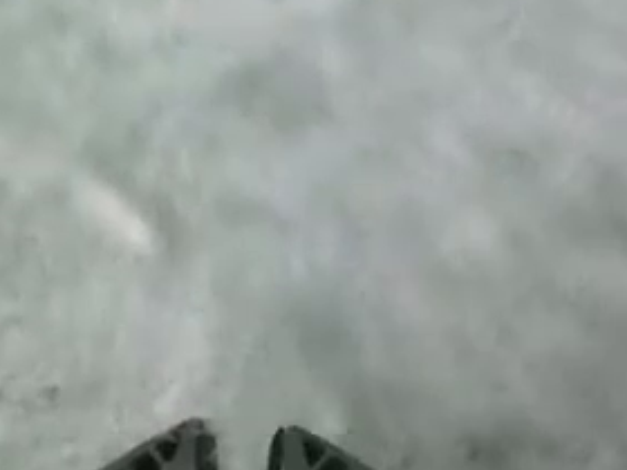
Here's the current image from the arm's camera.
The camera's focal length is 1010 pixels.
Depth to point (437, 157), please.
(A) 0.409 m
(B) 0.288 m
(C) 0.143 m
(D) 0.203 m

D

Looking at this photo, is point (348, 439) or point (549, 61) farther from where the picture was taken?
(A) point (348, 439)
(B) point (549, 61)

B

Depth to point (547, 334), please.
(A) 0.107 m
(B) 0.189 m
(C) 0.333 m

B

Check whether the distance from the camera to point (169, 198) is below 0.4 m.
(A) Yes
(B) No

A

